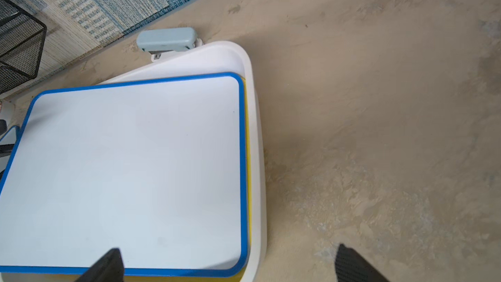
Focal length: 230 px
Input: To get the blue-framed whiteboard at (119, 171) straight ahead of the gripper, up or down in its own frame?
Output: Down.
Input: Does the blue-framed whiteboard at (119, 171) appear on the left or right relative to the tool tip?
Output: left
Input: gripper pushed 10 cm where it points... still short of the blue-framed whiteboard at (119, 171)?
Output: Yes.
